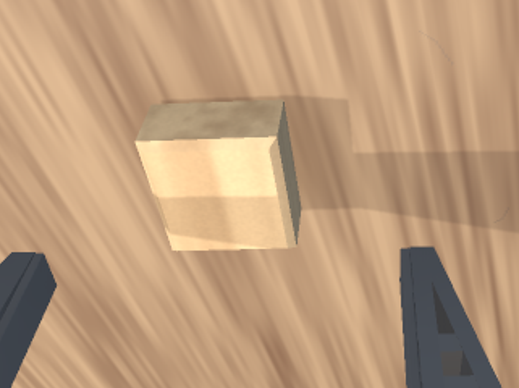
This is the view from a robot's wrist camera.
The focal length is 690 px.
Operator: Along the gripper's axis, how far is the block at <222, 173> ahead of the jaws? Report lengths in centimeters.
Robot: 1.2 cm.
